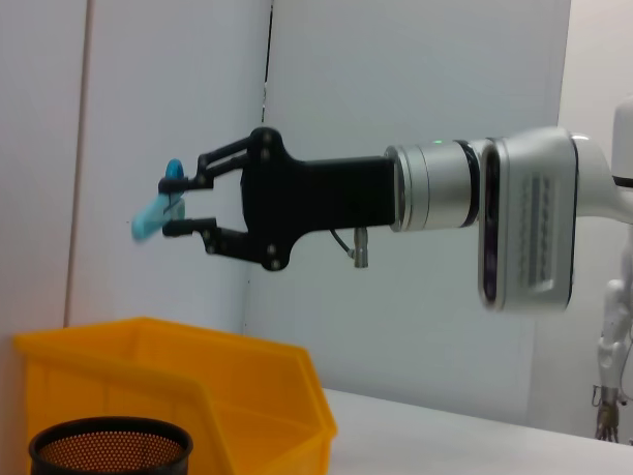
Relative to the spot at pixel (232,421), how far back does the spot at pixel (429,376) sit?
A) 89 mm
B) 163 mm
C) 547 mm
D) 298 mm

D) 298 mm

Tell me the distance between the camera and the spot at pixel (59,13).
A) 270 mm
B) 501 mm

B) 501 mm

Tell me how far it is between the spot at pixel (184,56) and the spot at pixel (59,13).
A) 202 mm
B) 103 mm

A) 202 mm

what is distance between the spot at pixel (86,360) and the spot at pixel (176,129)
A) 631 mm
B) 314 mm
C) 1266 mm

B) 314 mm

